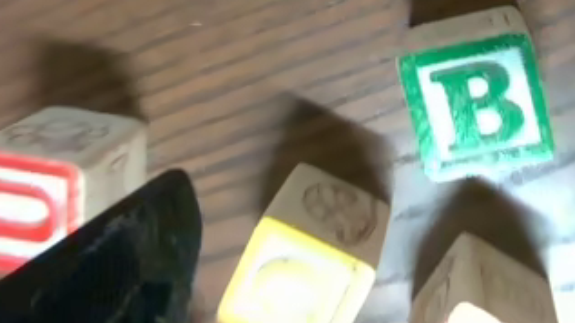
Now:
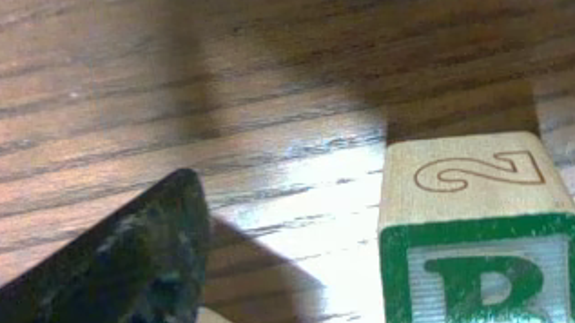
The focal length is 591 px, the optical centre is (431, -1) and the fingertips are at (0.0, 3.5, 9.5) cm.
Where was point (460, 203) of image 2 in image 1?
[448, 38]
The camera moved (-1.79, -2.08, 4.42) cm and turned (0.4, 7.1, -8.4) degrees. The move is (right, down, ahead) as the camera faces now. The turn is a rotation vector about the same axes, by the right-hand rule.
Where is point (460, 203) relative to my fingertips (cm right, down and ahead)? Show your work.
In image 1: (448, 38)
Lens distortion: small
With the camera's turn undone = (448, 38) rotated by (-0.4, -7.1, 8.4) degrees = (369, 39)
Disparity in y = 39 - 203 = -164 px
Pixels from centre = 39 - (-1) = 40 px
Depth = (focal length · move down - pixels from centre · move ahead) / disparity = (591 · (-2.08) - 40 · 4.42) / (-164) = (-1229.28 - 176.8) / (-164) = -1406.08 / (-164) = 8.6 cm
Right of the camera = (x - centre x) · depth / focal length = (460 - 431) · 8.6 / 591 = 0.4 cm
Down from the camera = (y - centre y) · depth / focal length = (203 - (-1)) · 8.6 / 591 = 3.0 cm
From the fingertips = (right, down, depth) - fingertips = (0.4, 3.0, 8.6) - (0.0, 3.5, 9.5) = (0.4, -0.5, -0.9) cm
Between the fingers? yes
